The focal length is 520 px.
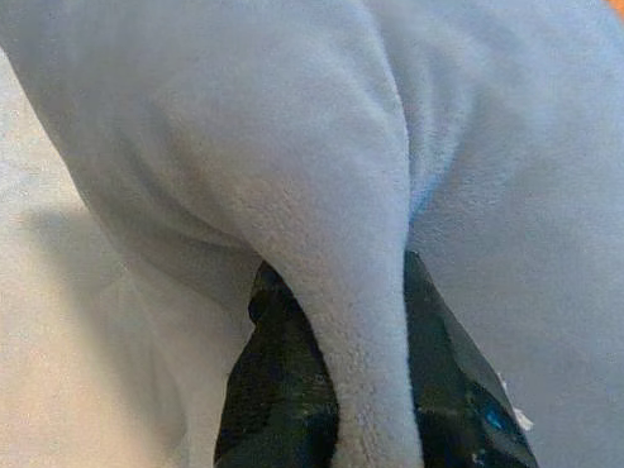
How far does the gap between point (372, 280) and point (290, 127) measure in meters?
0.026

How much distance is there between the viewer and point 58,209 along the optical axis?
1.111 feet

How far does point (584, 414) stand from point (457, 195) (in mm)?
47

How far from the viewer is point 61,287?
11.41 inches

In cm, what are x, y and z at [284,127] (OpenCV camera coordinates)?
(-0.4, -1.6, 7.5)

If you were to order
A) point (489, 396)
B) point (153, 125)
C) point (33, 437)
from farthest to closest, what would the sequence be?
point (33, 437) > point (153, 125) > point (489, 396)

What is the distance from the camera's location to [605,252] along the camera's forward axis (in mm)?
108

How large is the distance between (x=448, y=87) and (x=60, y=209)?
30.5 cm

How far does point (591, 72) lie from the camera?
0.116m

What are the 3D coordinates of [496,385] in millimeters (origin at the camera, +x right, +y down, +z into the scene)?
(23, 19, 65)

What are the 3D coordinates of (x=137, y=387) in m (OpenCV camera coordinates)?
(-0.084, 0.074, 0.247)

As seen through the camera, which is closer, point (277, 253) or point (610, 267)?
point (277, 253)

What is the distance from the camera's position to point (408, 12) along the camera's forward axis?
0.103m

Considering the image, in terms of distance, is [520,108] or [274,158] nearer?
[274,158]

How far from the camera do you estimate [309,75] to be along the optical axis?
0.081 m

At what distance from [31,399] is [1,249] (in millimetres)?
111

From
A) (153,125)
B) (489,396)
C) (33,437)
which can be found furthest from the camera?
(33,437)

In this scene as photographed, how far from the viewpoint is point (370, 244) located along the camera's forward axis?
0.067 metres

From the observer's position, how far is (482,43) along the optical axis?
110 mm

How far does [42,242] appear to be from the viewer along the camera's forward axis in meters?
0.316

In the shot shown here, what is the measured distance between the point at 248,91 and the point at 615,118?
0.279ft

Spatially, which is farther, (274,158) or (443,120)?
(443,120)

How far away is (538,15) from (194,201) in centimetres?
8.7
